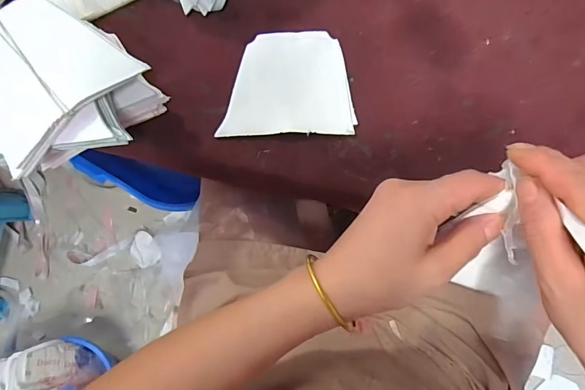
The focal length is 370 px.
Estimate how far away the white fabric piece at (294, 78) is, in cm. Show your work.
Opposite edges: (220, 124), (357, 124)
Physical size ≈ 12.5 cm
Size in the image = 357 - 220 = 137 px
Depth = focal length * physical size / size in the image = 370 * 12.5 / 137 = 33.8 cm
